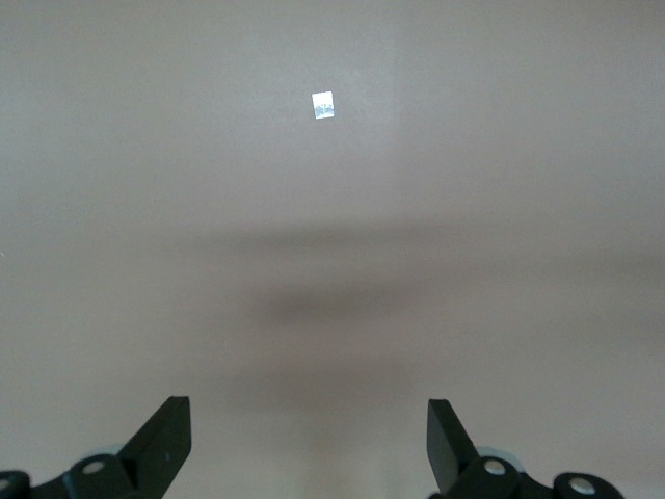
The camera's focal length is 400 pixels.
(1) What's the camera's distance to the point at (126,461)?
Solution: Approximately 11.3 centimeters
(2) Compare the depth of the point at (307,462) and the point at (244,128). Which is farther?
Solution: The point at (307,462)
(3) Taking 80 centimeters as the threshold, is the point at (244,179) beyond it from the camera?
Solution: No
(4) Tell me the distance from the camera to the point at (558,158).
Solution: Approximately 51.4 centimeters
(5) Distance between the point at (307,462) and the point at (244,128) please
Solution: Approximately 50.8 centimeters
